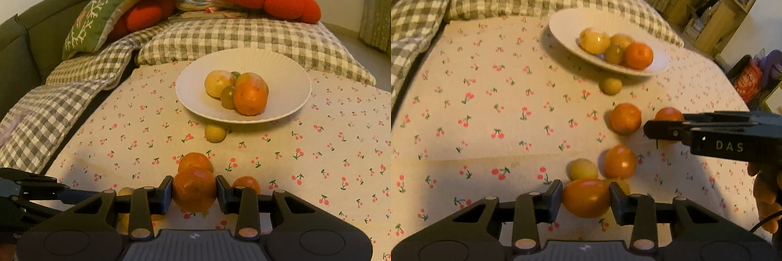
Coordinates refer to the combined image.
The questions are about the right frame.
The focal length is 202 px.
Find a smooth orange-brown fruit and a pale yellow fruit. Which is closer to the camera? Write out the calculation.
Smooth orange-brown fruit: pixel (585, 196), depth: about 13.5 cm
Pale yellow fruit: pixel (583, 169), depth: about 18.2 cm
Compare the depths: 13.5 < 18.2
Closer to the camera: smooth orange-brown fruit
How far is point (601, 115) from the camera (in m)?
0.252
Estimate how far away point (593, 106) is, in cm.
25.7
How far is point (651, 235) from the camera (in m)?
0.065
